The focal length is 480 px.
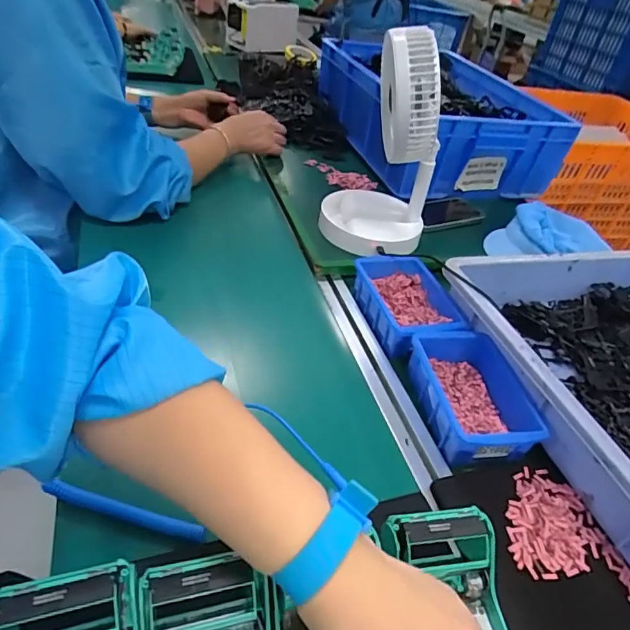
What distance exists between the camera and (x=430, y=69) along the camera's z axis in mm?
516

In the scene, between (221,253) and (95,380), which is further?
(221,253)

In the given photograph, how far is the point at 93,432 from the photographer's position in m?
0.266

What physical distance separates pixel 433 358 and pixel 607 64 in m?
1.338

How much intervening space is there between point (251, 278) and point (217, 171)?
20.8 centimetres

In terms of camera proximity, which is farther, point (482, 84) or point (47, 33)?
point (482, 84)

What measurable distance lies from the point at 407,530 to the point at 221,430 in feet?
0.513

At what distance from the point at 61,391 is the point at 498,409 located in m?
0.444

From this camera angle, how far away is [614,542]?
40.3 cm

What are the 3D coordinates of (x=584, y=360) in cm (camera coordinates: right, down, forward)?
(31.1, 5.2, 55.1)

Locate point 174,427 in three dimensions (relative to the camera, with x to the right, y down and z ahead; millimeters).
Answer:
(-77, 62, 261)

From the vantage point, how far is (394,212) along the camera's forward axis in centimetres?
74.1

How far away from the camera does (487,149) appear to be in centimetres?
77.9

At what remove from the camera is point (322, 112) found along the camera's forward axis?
40.02 inches

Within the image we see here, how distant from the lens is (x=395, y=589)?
0.808 feet

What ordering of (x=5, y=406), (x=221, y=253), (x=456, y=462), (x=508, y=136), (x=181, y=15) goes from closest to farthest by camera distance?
(x=5, y=406)
(x=456, y=462)
(x=508, y=136)
(x=221, y=253)
(x=181, y=15)

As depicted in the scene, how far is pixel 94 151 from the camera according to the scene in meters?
0.593

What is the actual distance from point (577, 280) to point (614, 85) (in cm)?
110.1

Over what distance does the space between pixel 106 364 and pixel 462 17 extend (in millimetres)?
2706

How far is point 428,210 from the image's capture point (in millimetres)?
831

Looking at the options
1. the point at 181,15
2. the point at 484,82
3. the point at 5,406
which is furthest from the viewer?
the point at 181,15

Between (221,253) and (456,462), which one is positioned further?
(221,253)

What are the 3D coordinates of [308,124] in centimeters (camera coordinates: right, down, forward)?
(-1.4, -40.4, 100.8)
